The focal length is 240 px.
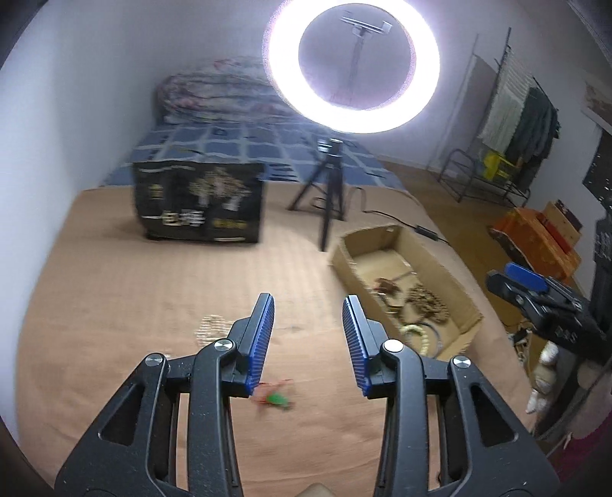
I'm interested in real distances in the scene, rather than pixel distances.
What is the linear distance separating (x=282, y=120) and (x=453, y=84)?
1615 millimetres

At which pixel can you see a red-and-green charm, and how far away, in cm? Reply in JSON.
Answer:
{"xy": [275, 398], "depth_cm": 23.3}

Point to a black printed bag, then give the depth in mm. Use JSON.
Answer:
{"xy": [201, 203], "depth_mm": 356}

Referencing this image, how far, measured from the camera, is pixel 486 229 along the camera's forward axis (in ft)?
4.688

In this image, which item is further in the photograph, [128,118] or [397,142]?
[397,142]

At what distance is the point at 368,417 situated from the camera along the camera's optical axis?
0.758ft

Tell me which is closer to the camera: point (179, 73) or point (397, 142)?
point (179, 73)

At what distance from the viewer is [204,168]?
1.060ft

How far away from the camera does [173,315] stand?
11.12 inches

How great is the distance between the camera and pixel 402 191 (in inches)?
28.07

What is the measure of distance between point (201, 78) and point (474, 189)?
8.434 feet

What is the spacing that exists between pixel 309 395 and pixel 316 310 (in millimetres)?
131

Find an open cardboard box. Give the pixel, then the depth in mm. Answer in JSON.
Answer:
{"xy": [454, 285], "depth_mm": 358}

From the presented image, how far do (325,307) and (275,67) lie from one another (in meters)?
0.366

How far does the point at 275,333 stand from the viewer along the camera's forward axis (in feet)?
0.993

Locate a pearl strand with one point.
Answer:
(210, 325)

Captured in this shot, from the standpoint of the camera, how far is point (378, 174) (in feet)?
2.625

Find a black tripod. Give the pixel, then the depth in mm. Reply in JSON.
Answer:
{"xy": [329, 191], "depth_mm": 414}

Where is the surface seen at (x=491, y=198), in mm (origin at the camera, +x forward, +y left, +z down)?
(2008, -2055, -473)

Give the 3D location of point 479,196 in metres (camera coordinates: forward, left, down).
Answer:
(1.905, -1.752, -0.456)

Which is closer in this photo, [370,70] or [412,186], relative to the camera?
[370,70]

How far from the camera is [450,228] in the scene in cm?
129.2
